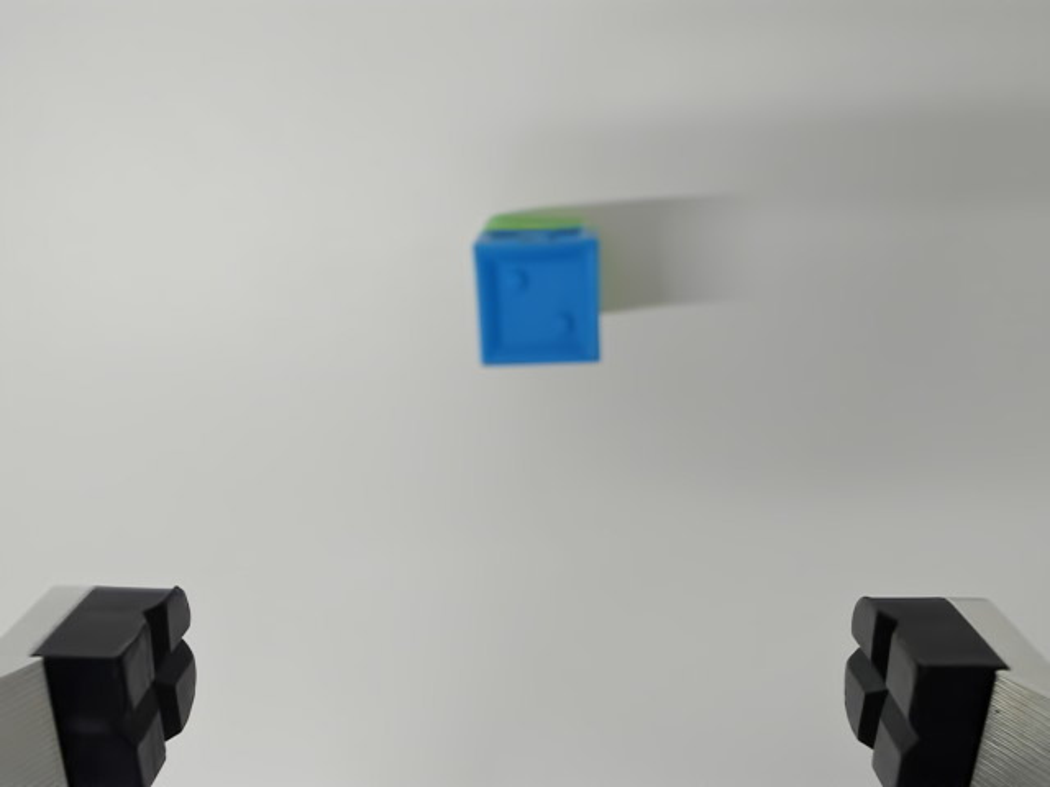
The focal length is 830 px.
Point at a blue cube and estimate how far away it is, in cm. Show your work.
Pixel: (537, 274)
Edge pixels: (478, 297), (597, 293)
Apparent span = √((597 − 478)² + (297 − 293)²) = 119 px
Actual span ≈ 5.2 cm
Depth = focal length × actual span / apparent span = 830 × 5.2 / 119 = 36.3 cm
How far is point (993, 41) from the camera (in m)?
0.423
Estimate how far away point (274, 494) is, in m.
0.496
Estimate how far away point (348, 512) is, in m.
0.499
